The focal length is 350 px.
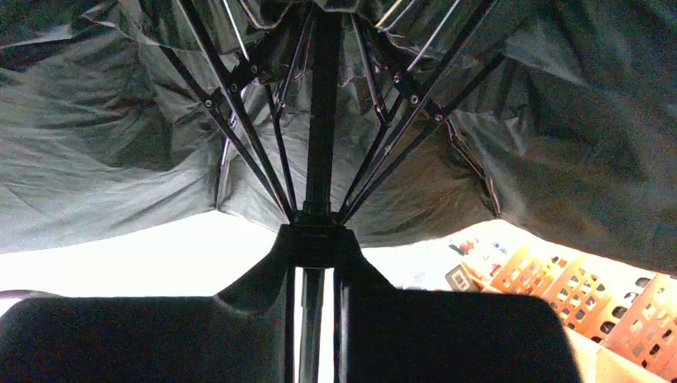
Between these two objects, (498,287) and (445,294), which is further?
(498,287)

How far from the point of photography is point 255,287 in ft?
0.272

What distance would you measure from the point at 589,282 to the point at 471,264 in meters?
0.148

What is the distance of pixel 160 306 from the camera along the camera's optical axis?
3.3 centimetres

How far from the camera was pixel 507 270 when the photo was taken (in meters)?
0.498

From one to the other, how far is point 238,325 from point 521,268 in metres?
0.538

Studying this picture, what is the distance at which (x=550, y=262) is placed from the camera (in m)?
0.488

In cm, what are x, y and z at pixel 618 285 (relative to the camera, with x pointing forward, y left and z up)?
(42.8, -34.9, -11.3)

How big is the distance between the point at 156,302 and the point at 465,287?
51.1cm

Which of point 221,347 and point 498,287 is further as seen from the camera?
point 498,287

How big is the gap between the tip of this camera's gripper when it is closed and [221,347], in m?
0.104

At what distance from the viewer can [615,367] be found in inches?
12.35

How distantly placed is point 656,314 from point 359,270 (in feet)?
1.357

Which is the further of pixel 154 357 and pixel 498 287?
pixel 498 287

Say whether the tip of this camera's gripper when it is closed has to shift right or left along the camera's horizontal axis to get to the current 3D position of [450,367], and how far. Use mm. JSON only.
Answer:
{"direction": "right", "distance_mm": 17}

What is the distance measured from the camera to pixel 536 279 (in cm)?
48.9

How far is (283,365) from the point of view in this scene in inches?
3.00

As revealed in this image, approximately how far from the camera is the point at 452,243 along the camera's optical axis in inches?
21.83

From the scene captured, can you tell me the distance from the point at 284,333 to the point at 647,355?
436 millimetres

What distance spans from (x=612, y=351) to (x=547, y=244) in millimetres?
200

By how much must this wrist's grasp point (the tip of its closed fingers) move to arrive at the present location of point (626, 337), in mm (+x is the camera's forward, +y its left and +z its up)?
(178, -283, -118)

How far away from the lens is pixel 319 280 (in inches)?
5.18

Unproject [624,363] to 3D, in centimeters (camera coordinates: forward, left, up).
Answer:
(30.2, -25.2, -14.9)

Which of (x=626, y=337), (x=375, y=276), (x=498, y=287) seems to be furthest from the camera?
(x=498, y=287)

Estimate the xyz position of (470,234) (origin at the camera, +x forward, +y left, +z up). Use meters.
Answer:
(0.549, -0.209, -0.062)

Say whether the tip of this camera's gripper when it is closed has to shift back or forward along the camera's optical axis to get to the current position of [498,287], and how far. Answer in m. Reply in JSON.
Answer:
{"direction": "forward", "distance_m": 0.335}

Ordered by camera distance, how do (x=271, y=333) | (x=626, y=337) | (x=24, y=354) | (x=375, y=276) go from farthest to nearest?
1. (x=626, y=337)
2. (x=375, y=276)
3. (x=271, y=333)
4. (x=24, y=354)
